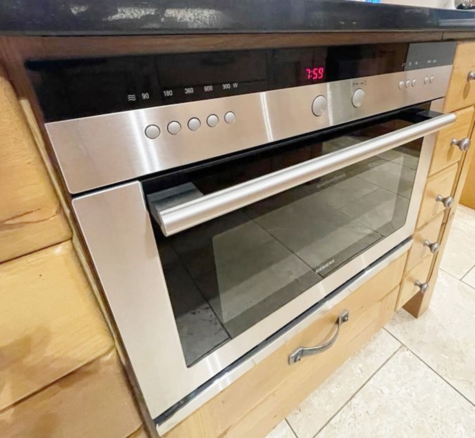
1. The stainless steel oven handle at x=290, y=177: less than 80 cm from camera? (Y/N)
Y
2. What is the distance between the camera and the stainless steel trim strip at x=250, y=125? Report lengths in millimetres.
439
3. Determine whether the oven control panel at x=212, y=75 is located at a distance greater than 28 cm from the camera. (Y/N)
Y
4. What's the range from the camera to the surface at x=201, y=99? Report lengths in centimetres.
39.3
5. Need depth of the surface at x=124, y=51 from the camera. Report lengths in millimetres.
347
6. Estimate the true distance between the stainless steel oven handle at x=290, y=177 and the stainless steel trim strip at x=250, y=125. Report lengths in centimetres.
9.2
